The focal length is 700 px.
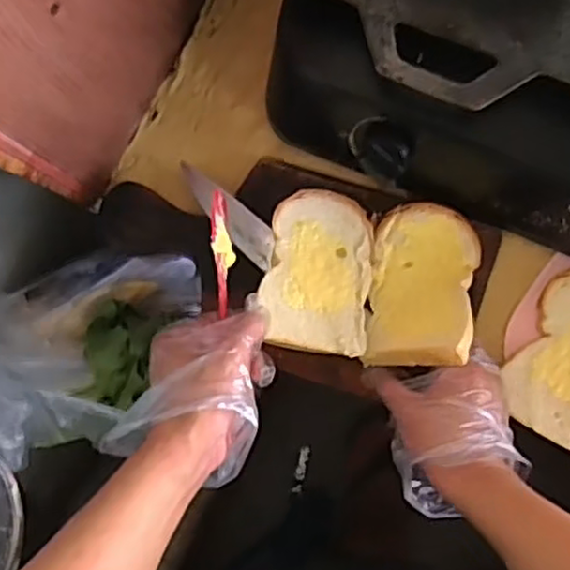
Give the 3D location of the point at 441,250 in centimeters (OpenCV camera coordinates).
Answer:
(13.2, -2.9, 58.9)

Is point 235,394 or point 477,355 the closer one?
point 235,394

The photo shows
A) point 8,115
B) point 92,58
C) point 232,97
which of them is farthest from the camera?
point 232,97

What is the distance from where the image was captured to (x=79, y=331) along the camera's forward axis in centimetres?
76.0

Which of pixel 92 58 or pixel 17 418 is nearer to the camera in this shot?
pixel 92 58

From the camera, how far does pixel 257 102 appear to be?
66.1 cm

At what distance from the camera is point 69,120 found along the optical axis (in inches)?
21.61

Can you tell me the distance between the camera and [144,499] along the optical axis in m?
0.44

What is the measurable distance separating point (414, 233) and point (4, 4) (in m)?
0.35

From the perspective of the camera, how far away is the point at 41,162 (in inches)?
21.58

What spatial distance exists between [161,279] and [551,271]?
413 millimetres

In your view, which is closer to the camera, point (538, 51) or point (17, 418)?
point (538, 51)

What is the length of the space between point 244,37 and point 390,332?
0.31 metres

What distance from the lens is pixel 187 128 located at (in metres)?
0.66

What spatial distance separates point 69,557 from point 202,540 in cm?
91.6

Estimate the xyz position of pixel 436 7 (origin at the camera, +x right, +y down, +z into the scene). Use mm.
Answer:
(105, -191, 478)

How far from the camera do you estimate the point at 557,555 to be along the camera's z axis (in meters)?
0.41

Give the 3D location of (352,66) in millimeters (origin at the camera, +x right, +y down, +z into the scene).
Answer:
(54, -178, 566)

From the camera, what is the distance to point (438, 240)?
1.940 ft

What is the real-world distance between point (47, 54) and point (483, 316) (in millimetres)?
412

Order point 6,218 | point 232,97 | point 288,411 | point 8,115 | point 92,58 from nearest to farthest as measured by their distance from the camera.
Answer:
point 8,115, point 92,58, point 232,97, point 6,218, point 288,411

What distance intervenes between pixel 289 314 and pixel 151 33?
0.27 meters

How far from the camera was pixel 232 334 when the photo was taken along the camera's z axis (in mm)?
508
